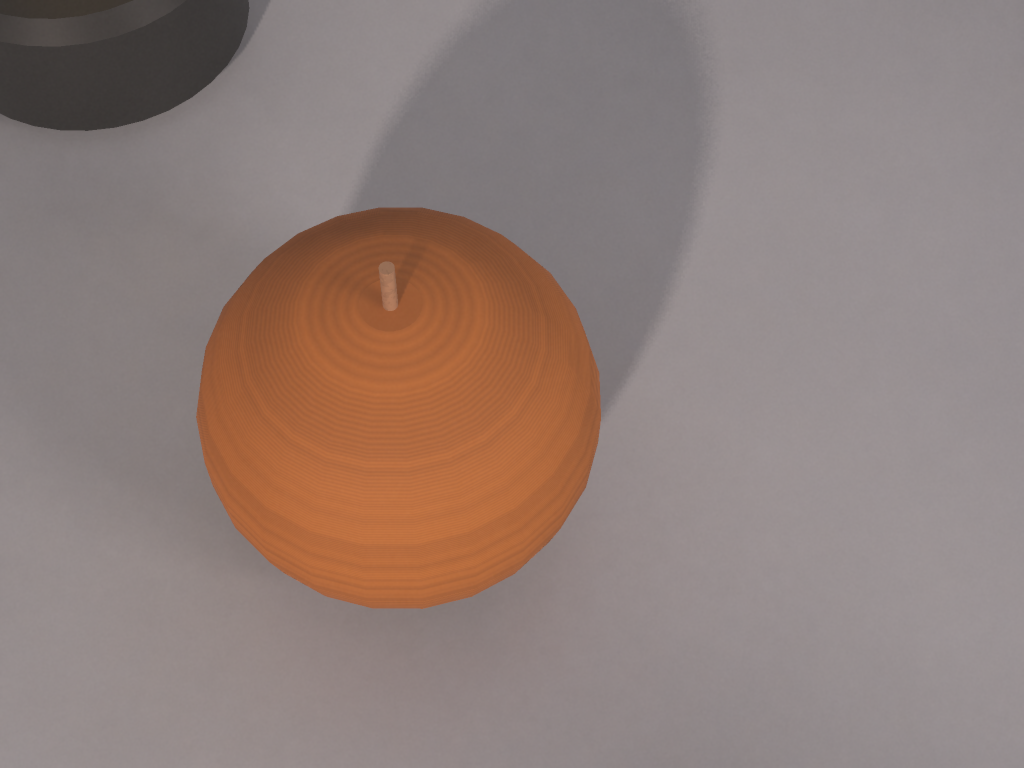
Q: Please tell me the depth of pixel (533, 552) as seen from the camera. Use a full sentence.
A: From the lens, pixel (533, 552) is about 0.260 m away.
Q: Determine whether pixel (250, 482) is located at a distance greater than 0.15 m from the camera. Reply YES or NO.
A: YES.
Q: Need to know the nearer one: pixel (304, 299) or pixel (212, 79). Use a full sentence.
A: In the comparison between pixel (304, 299) and pixel (212, 79), the closer to the camera is pixel (304, 299).
Q: Work out how far pixel (415, 258) is from the camera's viewpoint. Use a full sentence.
A: Pixel (415, 258) lies at roughly 0.248 m from the camera.
Q: Estimate depth: pixel (259, 367). Use a full sentence.
A: In camera coordinates, pixel (259, 367) has a depth of 0.243 m.
Q: Kindly provide the distance between pixel (259, 367) and pixel (533, 552). Use a full sentence.
A: In the real scene, pixel (259, 367) and pixel (533, 552) are separated by 0.057 m, point to point.
